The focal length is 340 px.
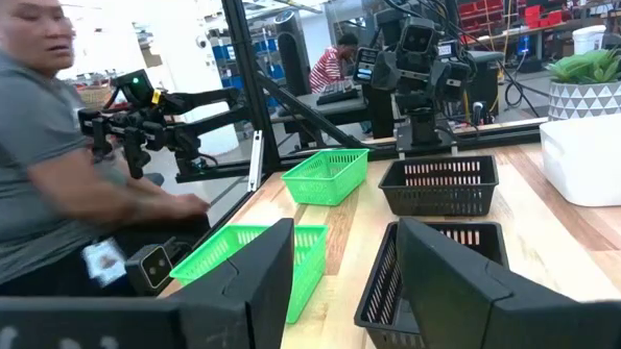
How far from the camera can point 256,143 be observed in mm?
863

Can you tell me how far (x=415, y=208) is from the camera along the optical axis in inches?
19.85

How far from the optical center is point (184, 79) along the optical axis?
12.158 feet

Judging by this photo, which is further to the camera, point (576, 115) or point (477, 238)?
point (576, 115)

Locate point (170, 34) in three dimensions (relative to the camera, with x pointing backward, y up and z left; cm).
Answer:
(-356.2, 148.5, 148.5)

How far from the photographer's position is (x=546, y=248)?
0.36m

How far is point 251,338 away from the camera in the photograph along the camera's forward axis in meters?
0.06

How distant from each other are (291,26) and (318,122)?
1.60m

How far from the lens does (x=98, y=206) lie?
631 mm

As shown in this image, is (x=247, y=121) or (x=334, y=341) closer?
(x=334, y=341)

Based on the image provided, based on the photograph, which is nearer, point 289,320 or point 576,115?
point 289,320

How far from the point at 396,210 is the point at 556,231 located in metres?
0.20

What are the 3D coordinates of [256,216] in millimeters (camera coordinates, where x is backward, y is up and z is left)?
(-658, -81, 106)

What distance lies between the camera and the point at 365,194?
2.096ft

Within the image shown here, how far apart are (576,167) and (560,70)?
0.23 meters

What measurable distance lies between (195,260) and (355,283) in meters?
0.20

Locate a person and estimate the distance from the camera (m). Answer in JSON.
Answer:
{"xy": [51, 164], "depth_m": 0.593}

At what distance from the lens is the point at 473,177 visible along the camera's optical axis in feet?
1.74
